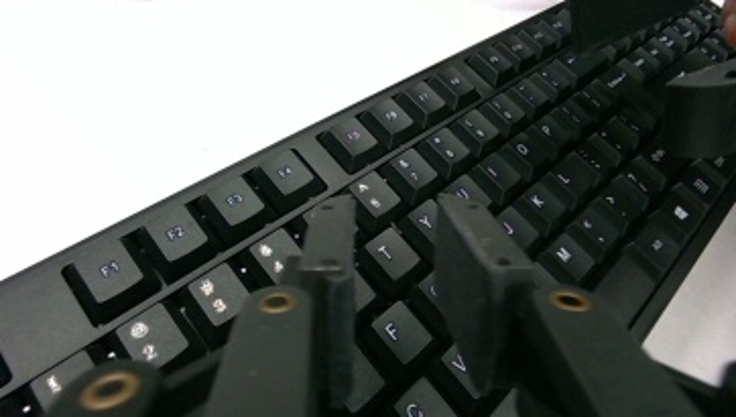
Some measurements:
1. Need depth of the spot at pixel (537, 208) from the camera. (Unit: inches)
About 6.2 inches.
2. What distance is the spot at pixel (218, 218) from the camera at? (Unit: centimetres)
About 12.8 centimetres.
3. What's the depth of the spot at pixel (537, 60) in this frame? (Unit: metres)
Roughly 0.211 metres from the viewpoint.
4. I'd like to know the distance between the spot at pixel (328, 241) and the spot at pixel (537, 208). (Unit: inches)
4.0 inches
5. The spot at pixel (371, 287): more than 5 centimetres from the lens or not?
Yes
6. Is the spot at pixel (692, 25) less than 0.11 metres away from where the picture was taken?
No
